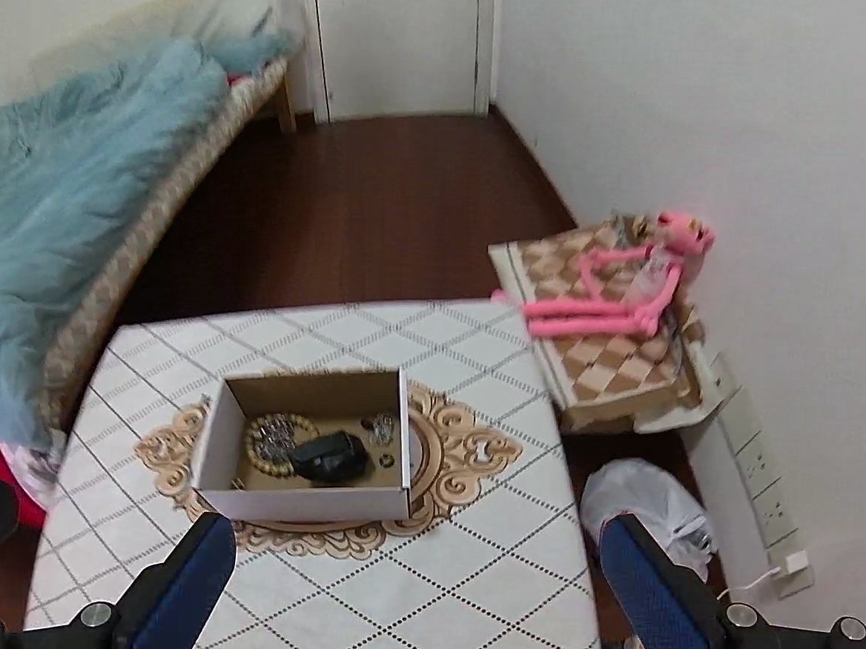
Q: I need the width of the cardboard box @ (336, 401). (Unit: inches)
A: 5.5in
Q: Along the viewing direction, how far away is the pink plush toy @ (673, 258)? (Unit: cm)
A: I'd say 73.0cm.
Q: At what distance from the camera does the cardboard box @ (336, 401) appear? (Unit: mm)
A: The cardboard box @ (336, 401) sits about 446mm away.
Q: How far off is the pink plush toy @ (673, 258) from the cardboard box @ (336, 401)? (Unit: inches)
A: ~26.6in
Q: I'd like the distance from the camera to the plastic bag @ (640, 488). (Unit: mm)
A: Close to 739mm.
